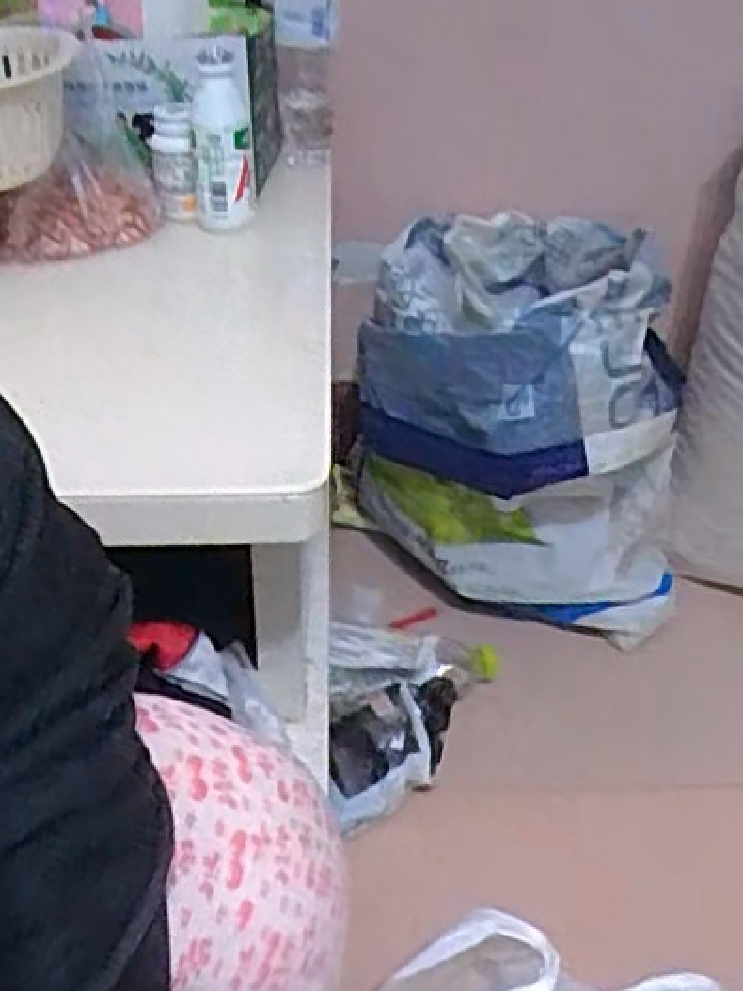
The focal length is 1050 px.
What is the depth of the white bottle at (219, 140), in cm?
92.2
